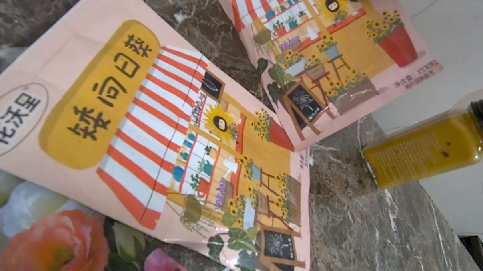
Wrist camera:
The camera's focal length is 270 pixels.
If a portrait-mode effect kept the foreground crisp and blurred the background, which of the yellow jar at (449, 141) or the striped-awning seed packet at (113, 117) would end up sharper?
the striped-awning seed packet

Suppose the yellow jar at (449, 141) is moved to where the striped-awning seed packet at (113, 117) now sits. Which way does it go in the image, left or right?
left

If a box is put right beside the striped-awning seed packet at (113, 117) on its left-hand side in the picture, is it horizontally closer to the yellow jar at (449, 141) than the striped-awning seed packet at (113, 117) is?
no

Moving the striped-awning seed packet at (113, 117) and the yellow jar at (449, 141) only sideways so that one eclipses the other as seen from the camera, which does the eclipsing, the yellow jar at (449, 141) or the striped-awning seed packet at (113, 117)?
the striped-awning seed packet

